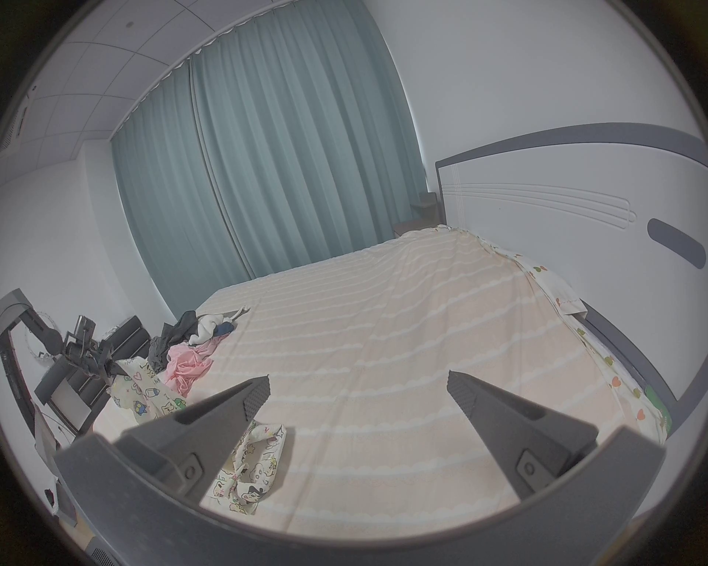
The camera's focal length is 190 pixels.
(1) Tell me which of the spot at (396, 454) and the spot at (379, 224) is more distant from the lens.
Solution: The spot at (379, 224)
(2) Give the 3D distance separating the spot at (201, 301) and the spot at (358, 153).
Solution: ~2.26 metres
(3) The spot at (358, 153) — depth?
Solution: ~1.33 metres
(4) Out of the spot at (211, 304) and the spot at (201, 301), which is closer in?
Solution: The spot at (211, 304)
(5) Compute the norm of the vector from the spot at (379, 224) to the spot at (262, 143).
Solution: ~1.19 metres
(6) Looking at this photo, what's the depth of the spot at (262, 143)?
Solution: ~1.23 metres
(7) need distance the spot at (396, 454) to the spot at (211, 304)
Solution: ~1.49 metres
(8) The spot at (311, 414): less than 0.2 metres from camera?
Solution: Nope
